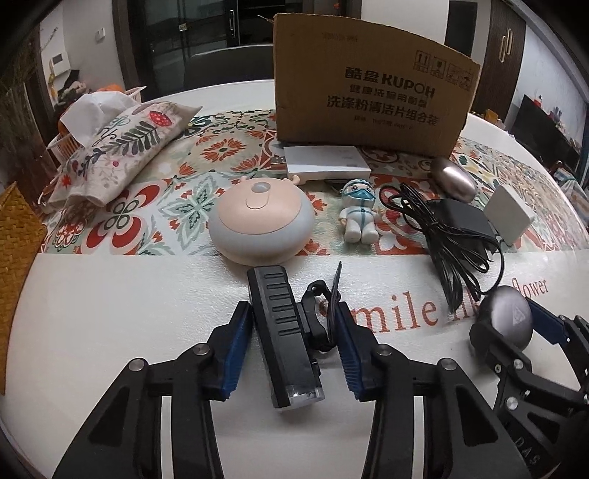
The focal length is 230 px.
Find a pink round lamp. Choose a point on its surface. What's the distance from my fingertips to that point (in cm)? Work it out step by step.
Where the fingertips would meet: at (291, 309), depth: about 13.1 cm
Pink round lamp: at (260, 221), depth: about 12.6 cm
Ahead = object depth - fingertip depth = 12.6 - 13.1 = -0.5 cm
Right of the fingertips: about -1.8 cm
Down from the fingertips: about -5.1 cm
Total distance = sqrt(ahead^2 + right^2 + down^2) = sqrt((-0.5)^2 + (-1.8)^2 + (-5.1)^2) = 5.4 cm
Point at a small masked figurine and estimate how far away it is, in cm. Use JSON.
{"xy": [359, 210], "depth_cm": 14.9}
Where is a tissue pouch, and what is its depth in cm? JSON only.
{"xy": [118, 147], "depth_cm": 17.1}
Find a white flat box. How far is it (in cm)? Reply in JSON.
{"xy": [326, 164], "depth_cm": 18.5}
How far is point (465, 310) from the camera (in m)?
0.122
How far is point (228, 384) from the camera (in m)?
0.069
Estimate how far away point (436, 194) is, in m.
0.193
